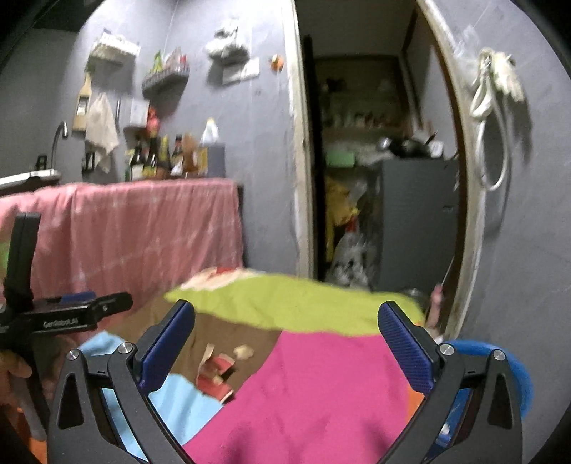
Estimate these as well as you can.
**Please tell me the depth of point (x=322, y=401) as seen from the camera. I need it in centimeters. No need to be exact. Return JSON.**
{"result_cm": 17}

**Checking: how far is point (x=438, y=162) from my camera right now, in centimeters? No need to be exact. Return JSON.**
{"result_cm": 90}

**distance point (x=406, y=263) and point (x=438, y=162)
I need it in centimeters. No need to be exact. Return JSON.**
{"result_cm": 58}

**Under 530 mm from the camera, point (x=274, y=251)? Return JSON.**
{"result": false}

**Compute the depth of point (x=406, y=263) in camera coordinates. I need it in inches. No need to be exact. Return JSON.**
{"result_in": 41}

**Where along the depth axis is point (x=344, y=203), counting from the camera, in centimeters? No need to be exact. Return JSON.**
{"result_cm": 167}

